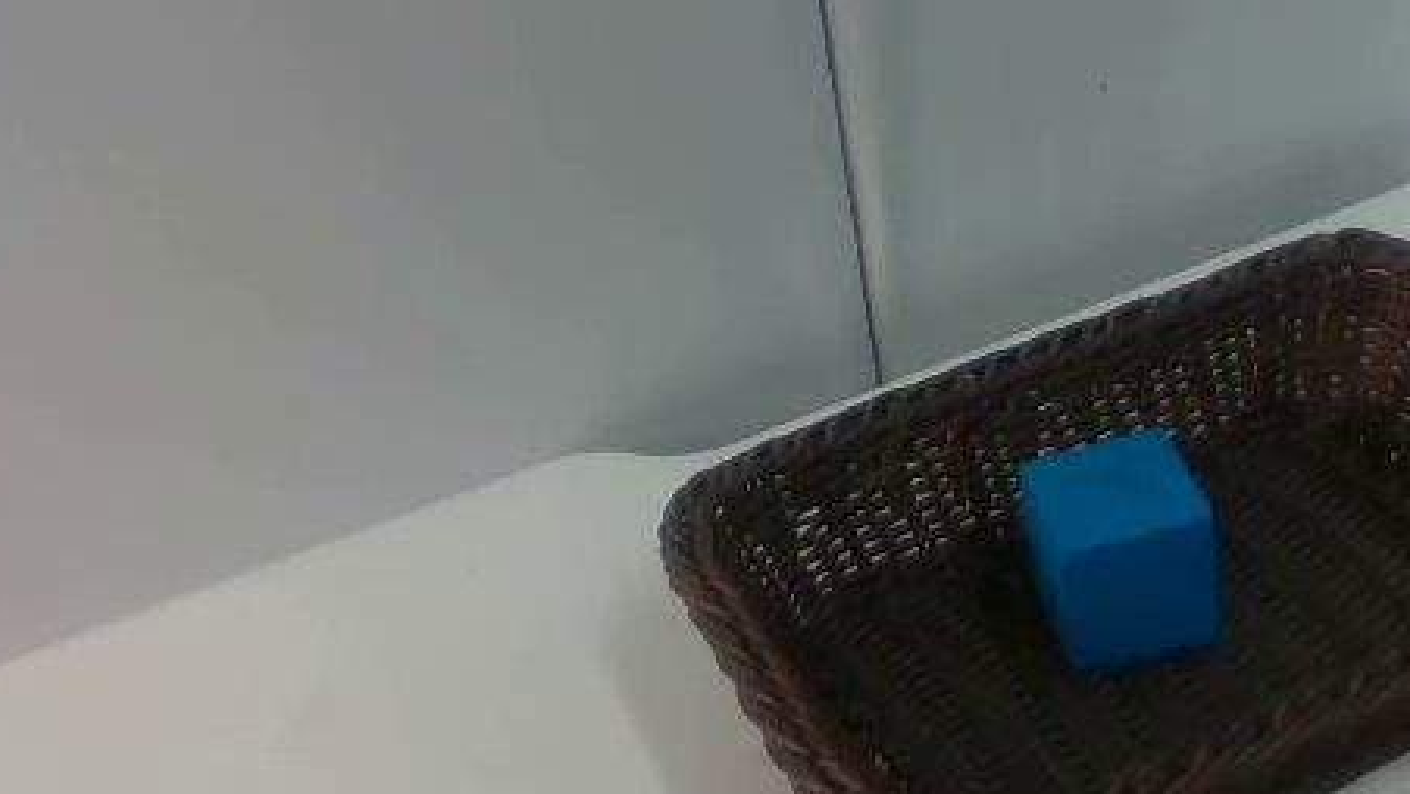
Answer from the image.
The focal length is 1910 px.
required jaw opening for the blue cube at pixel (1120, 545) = 5.5 cm
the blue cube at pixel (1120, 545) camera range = 56.9 cm
